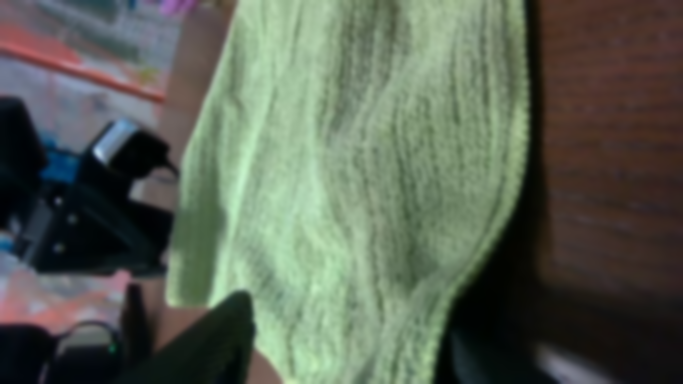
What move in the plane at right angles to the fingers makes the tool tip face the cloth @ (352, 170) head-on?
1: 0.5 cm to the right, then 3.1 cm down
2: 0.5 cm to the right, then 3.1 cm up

2

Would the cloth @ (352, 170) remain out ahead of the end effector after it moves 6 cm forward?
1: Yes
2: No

2

